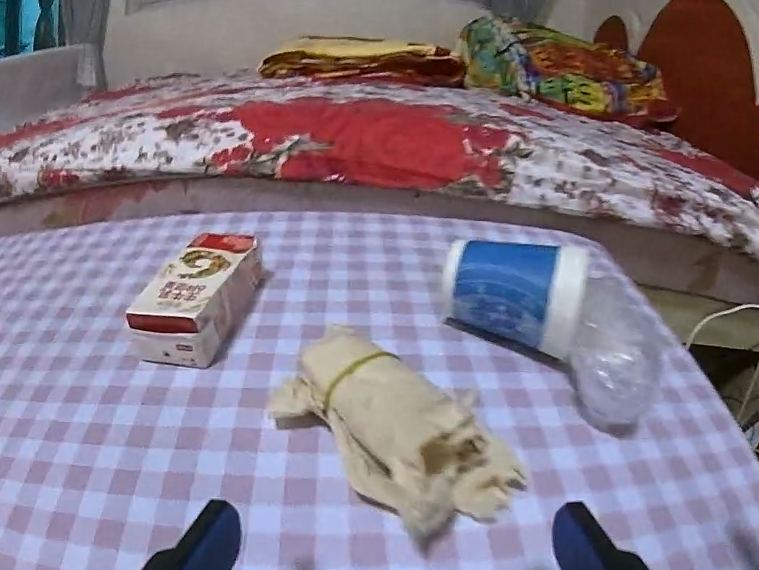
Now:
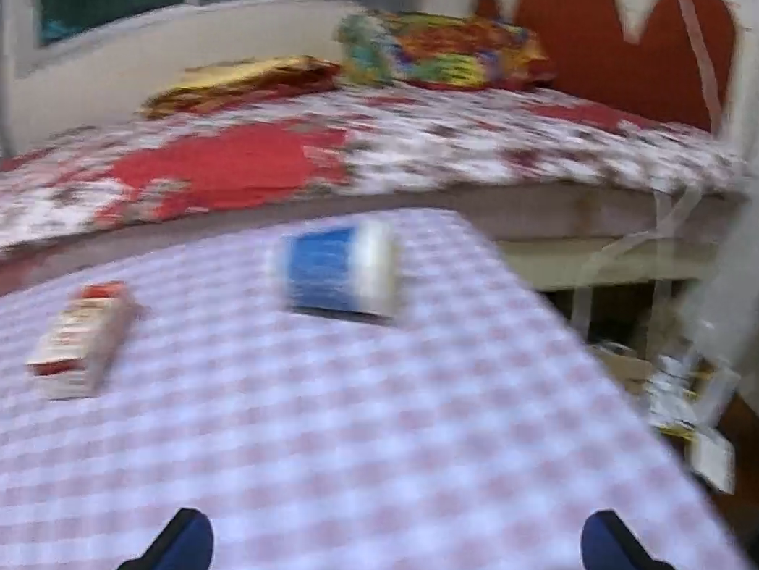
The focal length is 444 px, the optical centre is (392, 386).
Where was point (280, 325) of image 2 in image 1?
[438, 333]
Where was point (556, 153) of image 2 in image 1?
[698, 206]
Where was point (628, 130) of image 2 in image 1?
[758, 198]
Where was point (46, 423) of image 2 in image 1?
[136, 388]
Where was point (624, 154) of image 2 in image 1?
[754, 222]
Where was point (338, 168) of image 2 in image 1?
[495, 171]
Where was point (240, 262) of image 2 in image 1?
[386, 248]
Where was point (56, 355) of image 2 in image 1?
[162, 308]
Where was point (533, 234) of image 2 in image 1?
[657, 283]
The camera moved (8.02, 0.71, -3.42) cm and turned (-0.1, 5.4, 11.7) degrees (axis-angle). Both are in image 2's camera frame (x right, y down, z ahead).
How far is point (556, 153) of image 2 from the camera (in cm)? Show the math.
Match in image 1: (698, 206)
Lens distortion: too large to triangulate
Estimated depth: about 52.5 cm
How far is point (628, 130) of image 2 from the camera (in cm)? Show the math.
Match in image 1: (758, 198)
Lens distortion: too large to triangulate
Estimated depth: about 58.4 cm
